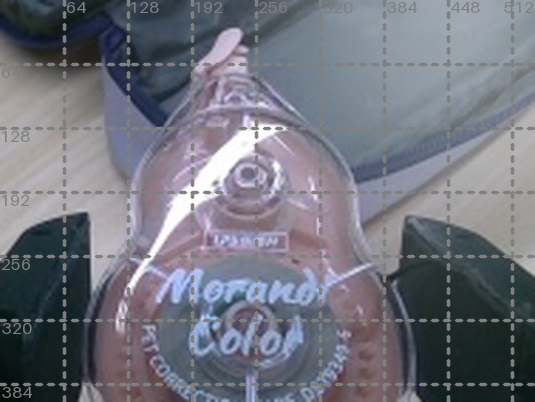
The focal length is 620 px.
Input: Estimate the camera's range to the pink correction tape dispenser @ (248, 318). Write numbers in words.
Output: Seventy-eight millimetres.
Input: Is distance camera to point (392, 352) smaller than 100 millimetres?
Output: Yep.
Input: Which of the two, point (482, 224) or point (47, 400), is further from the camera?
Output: Point (482, 224).
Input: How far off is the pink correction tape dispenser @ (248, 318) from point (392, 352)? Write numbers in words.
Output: Twenty-one millimetres.
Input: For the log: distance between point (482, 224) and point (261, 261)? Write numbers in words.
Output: One hundred fifty-seven millimetres.
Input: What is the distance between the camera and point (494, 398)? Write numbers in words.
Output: Seventy-nine millimetres.
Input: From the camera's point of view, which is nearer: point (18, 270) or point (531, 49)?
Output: Point (18, 270).
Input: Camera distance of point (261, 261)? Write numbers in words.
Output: Eighty-three millimetres.
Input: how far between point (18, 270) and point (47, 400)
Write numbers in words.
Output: Eighteen millimetres.
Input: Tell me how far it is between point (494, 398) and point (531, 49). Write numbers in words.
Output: Two hundred six millimetres.
